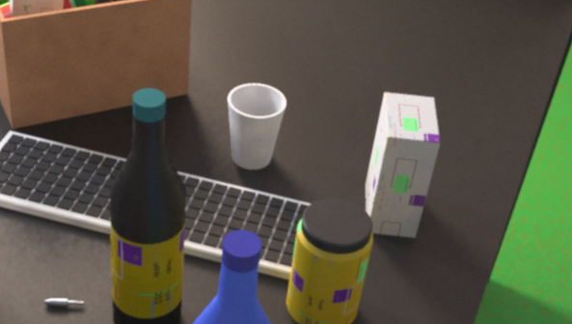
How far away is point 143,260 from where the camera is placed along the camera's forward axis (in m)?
0.92

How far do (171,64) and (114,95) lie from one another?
0.09 m

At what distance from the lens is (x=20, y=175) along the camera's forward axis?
1.17 metres

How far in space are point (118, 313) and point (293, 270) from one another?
195 mm

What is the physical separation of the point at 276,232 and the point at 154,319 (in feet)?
0.71

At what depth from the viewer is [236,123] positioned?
1.20 meters

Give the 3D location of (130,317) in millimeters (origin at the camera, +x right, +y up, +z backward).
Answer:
(-166, -166, -982)

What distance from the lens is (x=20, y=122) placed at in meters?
1.27

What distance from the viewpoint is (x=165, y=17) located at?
127.0 centimetres

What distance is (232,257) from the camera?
70.1cm

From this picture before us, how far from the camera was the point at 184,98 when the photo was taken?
4.469ft

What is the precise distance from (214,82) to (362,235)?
0.51 metres

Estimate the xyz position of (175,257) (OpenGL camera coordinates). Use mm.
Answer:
(-113, -98, -944)

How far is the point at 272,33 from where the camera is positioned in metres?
1.53

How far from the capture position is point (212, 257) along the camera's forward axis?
1.10 m

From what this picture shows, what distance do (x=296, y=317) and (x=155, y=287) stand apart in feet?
0.58

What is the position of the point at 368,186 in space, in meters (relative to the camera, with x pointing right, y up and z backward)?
(0.109, -0.032, -1.207)
